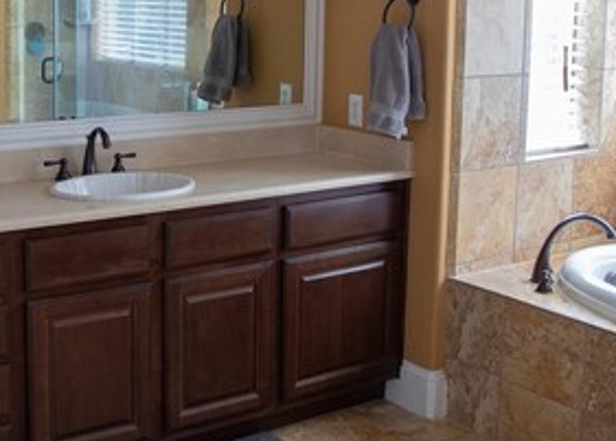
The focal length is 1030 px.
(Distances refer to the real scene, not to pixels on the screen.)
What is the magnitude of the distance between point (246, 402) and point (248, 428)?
0.42 ft

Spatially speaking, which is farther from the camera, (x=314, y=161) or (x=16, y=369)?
(x=314, y=161)

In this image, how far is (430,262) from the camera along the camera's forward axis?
3.61 metres

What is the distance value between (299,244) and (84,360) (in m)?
0.81

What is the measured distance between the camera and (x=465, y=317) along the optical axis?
358 cm

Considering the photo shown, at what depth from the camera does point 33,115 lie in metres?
3.21

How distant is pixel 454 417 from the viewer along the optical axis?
3.69 meters

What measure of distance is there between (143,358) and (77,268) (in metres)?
0.37

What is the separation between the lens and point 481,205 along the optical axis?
362 centimetres

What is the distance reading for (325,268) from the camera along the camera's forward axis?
11.4 ft

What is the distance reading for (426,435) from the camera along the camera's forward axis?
11.7 ft

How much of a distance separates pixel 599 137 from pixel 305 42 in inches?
46.5

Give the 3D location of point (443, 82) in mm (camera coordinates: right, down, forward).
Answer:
(448, -460, 3438)

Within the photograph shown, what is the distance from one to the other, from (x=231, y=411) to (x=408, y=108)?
45.0 inches

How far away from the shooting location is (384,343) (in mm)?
3704

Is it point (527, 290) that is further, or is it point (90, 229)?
point (527, 290)

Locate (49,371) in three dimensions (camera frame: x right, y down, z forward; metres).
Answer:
(-0.72, 0.42, 2.87)

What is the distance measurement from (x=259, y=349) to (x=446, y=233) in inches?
29.7

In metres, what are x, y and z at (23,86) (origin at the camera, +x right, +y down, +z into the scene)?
(-0.91, -0.42, 3.18)

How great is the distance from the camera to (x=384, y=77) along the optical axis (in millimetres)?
3454
